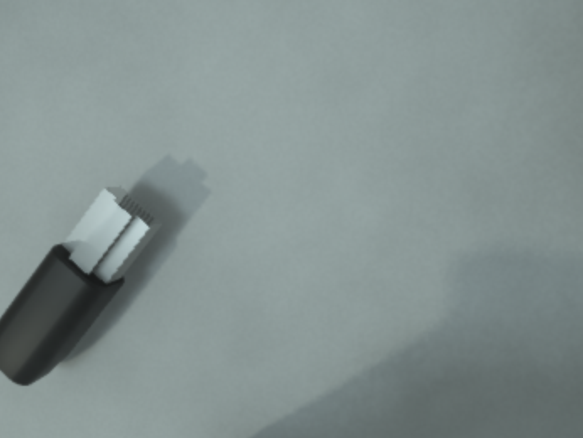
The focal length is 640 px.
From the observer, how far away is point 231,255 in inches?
5.07

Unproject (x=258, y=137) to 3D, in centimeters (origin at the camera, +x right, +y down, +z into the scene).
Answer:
(-0.7, -1.6, 12.6)

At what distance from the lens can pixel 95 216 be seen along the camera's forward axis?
12.2cm

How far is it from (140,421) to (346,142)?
73mm

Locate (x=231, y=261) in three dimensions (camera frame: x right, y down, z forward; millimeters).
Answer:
(-12, 9, 129)

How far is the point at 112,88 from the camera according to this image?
0.427ft

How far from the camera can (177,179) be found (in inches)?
5.09

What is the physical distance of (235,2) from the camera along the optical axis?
0.408 feet

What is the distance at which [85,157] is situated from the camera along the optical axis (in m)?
0.132

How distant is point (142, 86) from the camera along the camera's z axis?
0.423 ft

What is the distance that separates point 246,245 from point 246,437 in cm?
4.0

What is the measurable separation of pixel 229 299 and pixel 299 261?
0.053 feet

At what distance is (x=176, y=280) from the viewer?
13.1 centimetres
